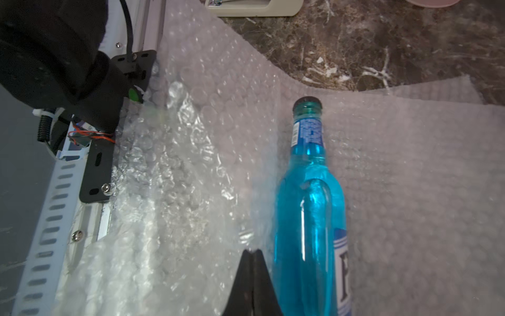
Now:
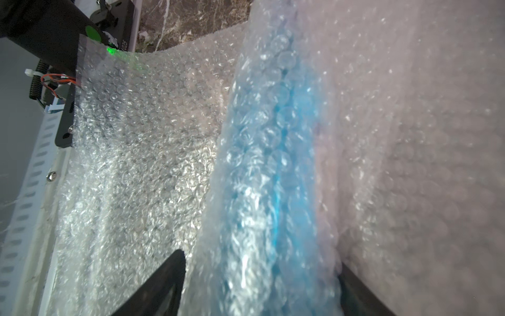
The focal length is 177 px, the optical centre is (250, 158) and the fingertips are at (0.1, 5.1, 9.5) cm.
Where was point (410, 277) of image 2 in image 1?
out of view
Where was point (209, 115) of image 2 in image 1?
[242, 182]
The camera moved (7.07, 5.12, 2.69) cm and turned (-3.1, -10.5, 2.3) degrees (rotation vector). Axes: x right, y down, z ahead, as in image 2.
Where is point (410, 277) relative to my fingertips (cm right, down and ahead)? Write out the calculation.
Same point in image 1: out of view, so can't triangulate
Estimated depth ~ 9.3 cm
Right of the camera ~ 8.4 cm
Down from the camera ~ 5.9 cm
Offset = (right, down, depth) - fingertips = (8.4, 5.9, 9.3) - (0.1, 5.1, 9.5) = (8.3, 0.8, -0.2) cm
Is that point where the fingertips would close? no
